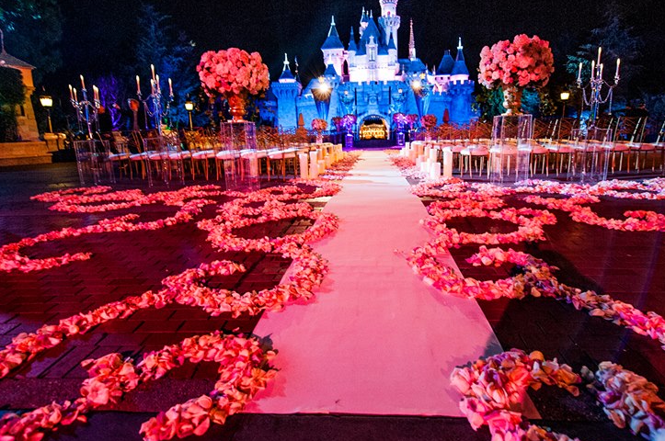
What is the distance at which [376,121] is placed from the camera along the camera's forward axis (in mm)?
49848

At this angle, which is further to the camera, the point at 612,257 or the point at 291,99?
the point at 291,99

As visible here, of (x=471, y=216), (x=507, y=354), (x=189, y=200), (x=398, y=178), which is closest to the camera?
(x=507, y=354)

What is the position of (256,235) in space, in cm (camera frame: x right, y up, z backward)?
(-99, -19, -494)

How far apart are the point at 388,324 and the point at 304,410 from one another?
96 centimetres

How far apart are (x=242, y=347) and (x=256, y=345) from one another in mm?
84

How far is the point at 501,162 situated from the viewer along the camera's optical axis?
847 centimetres

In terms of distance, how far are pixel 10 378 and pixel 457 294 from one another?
2967mm

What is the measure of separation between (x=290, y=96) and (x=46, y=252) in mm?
47928

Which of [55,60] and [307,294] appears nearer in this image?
[307,294]

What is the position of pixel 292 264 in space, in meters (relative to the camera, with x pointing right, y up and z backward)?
(-0.40, -0.44, -3.82)

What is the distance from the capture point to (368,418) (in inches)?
69.7

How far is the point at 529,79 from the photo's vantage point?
26.5 feet

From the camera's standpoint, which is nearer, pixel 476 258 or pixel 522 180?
pixel 476 258

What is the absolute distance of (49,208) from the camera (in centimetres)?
719

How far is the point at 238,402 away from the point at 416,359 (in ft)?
3.32

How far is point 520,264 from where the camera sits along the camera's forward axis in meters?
3.54

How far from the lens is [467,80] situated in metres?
50.3

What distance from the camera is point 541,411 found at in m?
1.74

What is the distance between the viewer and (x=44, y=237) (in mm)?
5084

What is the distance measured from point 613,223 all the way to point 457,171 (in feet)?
23.0

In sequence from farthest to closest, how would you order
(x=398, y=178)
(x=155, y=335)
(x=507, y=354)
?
(x=398, y=178), (x=155, y=335), (x=507, y=354)

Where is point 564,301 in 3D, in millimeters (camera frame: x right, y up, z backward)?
(1809, -628, -2792)
